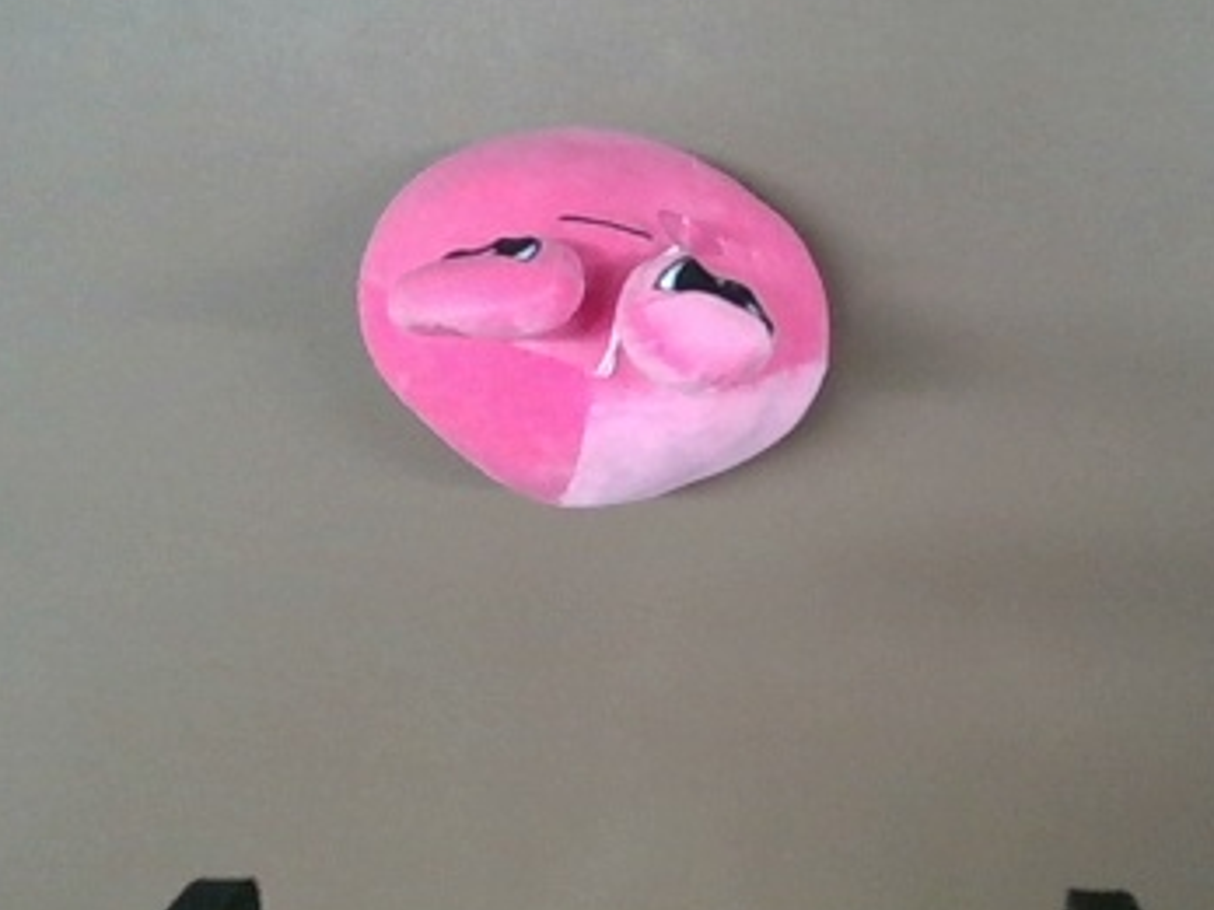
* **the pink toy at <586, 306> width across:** 16.0cm.
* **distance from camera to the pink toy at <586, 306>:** 45.3cm.
